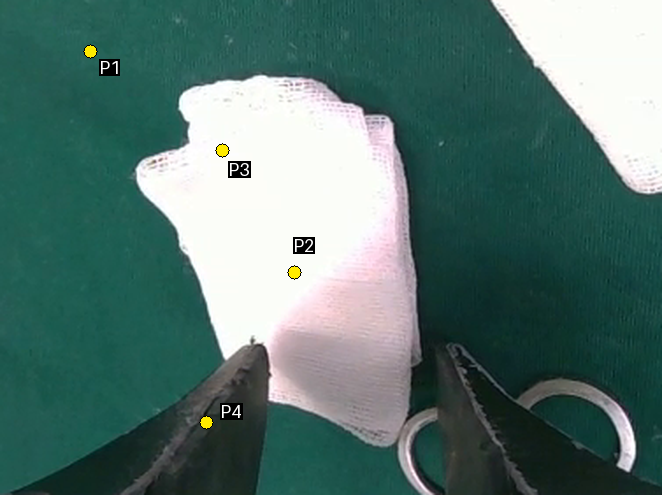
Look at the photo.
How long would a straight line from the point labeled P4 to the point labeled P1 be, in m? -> 0.095
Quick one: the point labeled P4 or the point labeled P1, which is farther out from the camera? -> point labeled P1
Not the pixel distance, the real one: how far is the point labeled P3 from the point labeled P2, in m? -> 0.030
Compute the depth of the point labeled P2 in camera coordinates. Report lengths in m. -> 0.145
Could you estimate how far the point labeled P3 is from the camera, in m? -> 0.147
